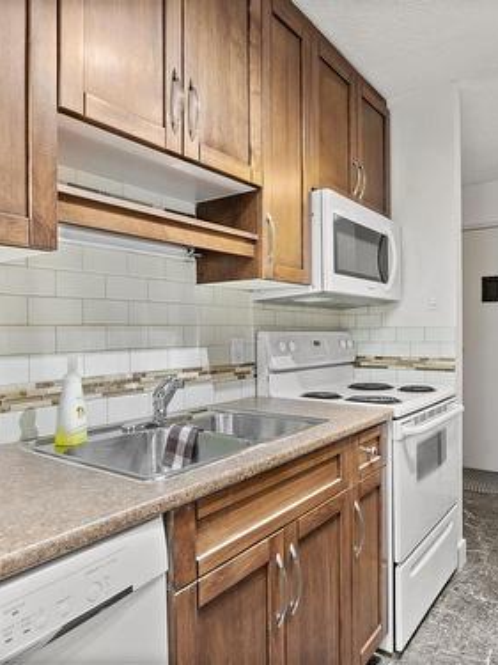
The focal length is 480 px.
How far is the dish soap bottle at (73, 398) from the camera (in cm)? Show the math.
Opposite edges: (76, 359), (64, 449)
Actual span ≈ 23.8 cm
Span in the image = √((76 − 64)² + (449 − 359)²) = 91 px
Depth = focal length × actual span ÷ span in the image = 480 × 23.8 ÷ 91 = 125.5 cm
